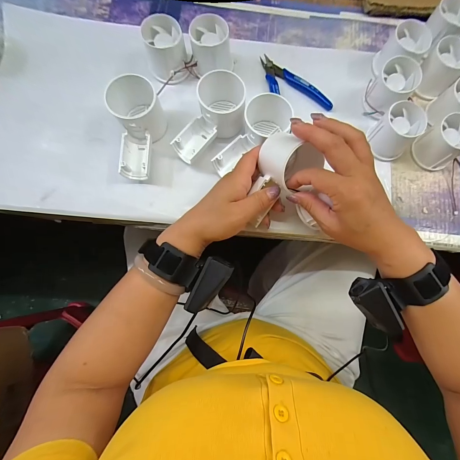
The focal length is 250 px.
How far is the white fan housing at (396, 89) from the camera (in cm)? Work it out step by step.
Opposite edges: (415, 60), (366, 114)
True size ≈ 10.0 cm
Apparent size = √((415 - 366)² + (114 - 60)²) = 73 px
Distance = focal length × true size / apparent size = 250 × 10.0 / 73 = 34.2 cm
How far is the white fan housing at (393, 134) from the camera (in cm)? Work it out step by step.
Opposite edges: (373, 155), (421, 107)
True size ≈ 9.2 cm
Apparent size = √((421 - 373)² + (155 - 107)²) = 68 px
Distance = focal length × true size / apparent size = 250 × 9.2 / 68 = 33.8 cm
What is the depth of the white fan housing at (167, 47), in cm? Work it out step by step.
Opposite edges: (148, 15), (166, 81)
True size ≈ 9.2 cm
Apparent size = √((166 - 148)² + (81 - 15)²) = 68 px
Distance = focal length × true size / apparent size = 250 × 9.2 / 68 = 33.8 cm
